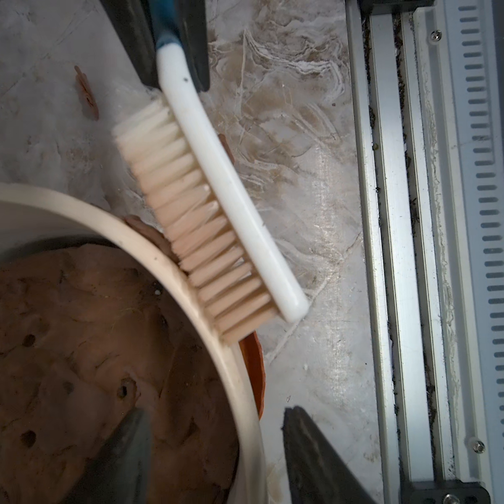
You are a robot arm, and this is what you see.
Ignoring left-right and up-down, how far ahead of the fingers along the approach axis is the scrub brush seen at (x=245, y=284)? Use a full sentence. In the pointing direction, the distance still to close between the jaws and the scrub brush is 1.6 cm.
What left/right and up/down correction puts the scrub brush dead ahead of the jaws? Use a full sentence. Centering the claw on the scrub brush means moving it 0.8 cm right and 4.0 cm up.
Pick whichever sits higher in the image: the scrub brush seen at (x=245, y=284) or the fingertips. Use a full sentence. The scrub brush seen at (x=245, y=284) is higher in the image.
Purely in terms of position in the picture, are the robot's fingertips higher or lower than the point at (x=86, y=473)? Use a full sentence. The robot's fingertips are higher in the picture.
